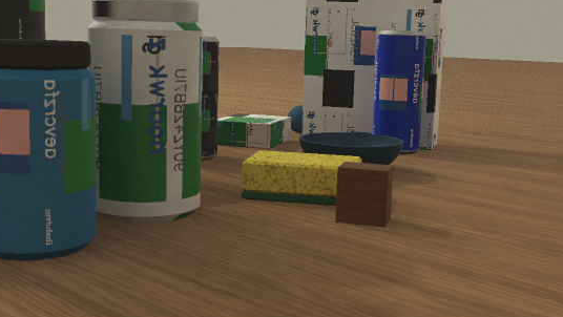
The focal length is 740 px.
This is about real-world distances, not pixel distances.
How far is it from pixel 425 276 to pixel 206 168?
33.3cm

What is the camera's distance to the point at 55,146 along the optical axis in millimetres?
392

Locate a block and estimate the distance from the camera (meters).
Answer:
(363,193), 0.499 meters

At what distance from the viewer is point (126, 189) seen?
1.569 feet

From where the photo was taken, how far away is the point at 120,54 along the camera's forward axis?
465 millimetres

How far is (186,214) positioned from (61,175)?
12.2 centimetres

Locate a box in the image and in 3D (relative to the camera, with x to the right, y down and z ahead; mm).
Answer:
[253,130], at (-31, -31, 824)

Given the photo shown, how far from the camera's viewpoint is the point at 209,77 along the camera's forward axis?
0.718 metres

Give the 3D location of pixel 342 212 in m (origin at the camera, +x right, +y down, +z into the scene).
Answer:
(0.042, 0.037, 0.505)

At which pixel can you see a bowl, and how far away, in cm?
[353,140], 74.6 cm

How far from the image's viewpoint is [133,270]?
1.288ft

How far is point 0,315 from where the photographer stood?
0.325m

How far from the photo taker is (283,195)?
1.845 feet

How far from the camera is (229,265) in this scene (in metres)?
0.407

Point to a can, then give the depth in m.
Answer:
[399,86], 0.796 m

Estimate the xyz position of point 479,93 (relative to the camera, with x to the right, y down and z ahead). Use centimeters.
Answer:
(47.4, -15.5, 178.0)
